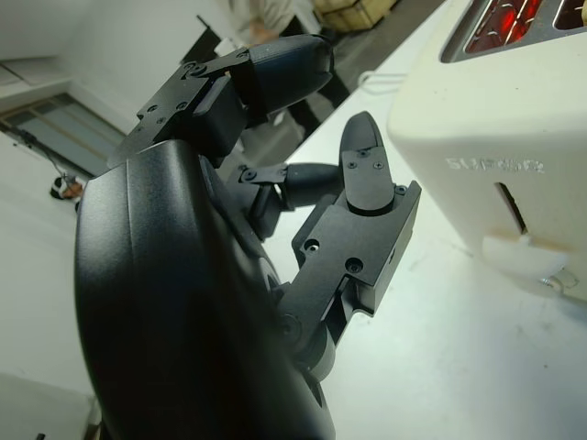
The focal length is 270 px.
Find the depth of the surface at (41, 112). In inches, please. Somewhere near 112.1in.
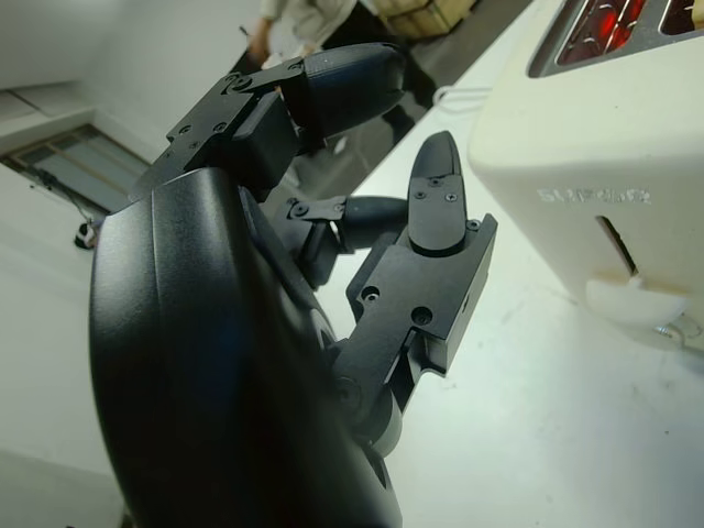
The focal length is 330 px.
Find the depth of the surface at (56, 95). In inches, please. Somewhere near 119.4in.
